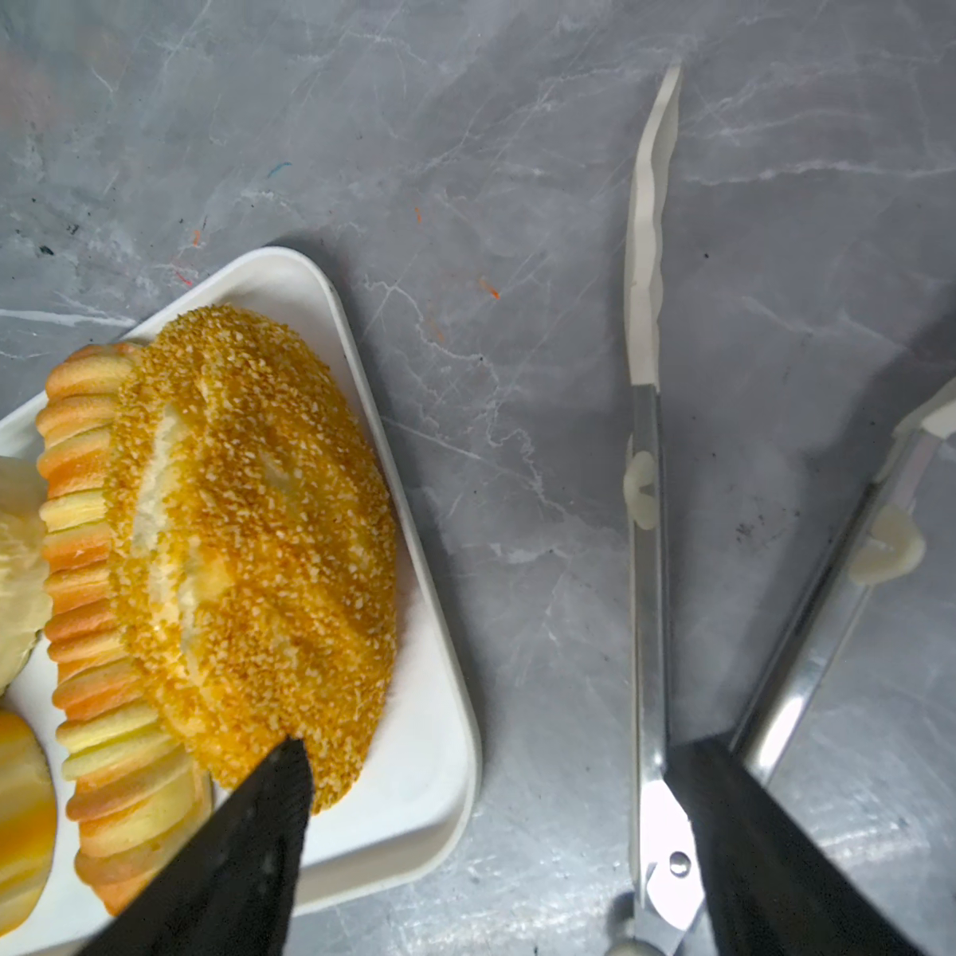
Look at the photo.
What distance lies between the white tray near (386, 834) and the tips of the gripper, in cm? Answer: 12.1
